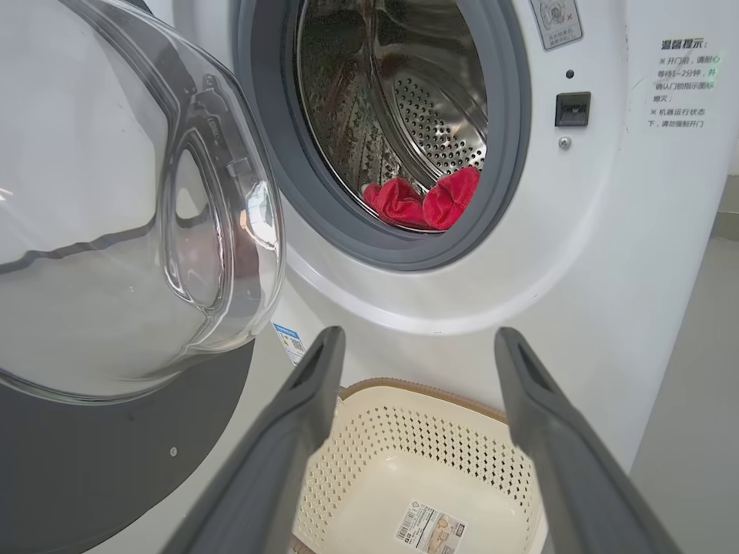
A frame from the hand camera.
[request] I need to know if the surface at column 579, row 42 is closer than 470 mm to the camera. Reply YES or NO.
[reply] YES
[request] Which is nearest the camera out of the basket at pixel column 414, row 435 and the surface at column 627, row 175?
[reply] The nearer one is the surface at column 627, row 175.
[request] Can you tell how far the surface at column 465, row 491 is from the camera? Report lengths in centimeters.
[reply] It's roughly 49.2 cm from the lens.
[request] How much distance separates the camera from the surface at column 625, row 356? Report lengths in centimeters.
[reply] It's roughly 30.7 cm from the lens.
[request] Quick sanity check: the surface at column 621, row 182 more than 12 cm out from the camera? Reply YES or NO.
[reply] YES
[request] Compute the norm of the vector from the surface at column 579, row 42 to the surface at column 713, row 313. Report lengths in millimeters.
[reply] My estimate is 701 mm.
